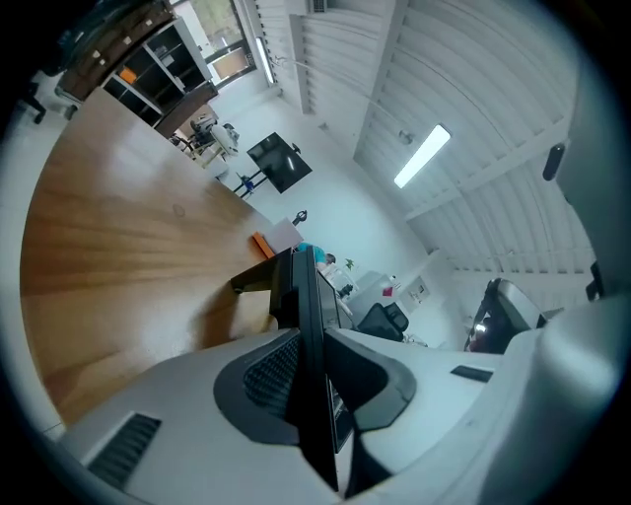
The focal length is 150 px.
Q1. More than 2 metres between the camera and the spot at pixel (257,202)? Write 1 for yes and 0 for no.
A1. 1

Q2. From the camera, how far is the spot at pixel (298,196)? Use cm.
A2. about 300.6 centimetres

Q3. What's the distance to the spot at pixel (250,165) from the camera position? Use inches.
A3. about 122.6 inches

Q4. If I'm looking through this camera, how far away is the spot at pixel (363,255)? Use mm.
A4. about 2889 millimetres

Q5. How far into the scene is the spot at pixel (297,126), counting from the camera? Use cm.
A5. about 311.5 centimetres

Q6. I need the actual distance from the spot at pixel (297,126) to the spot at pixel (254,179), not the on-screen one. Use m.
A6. about 1.763 metres

